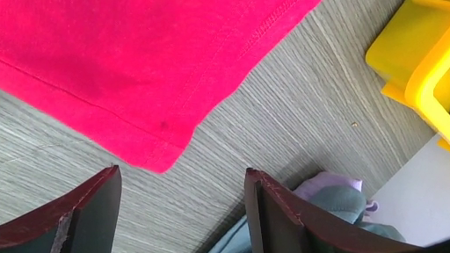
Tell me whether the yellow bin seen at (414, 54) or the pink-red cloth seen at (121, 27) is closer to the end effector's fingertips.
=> The pink-red cloth.
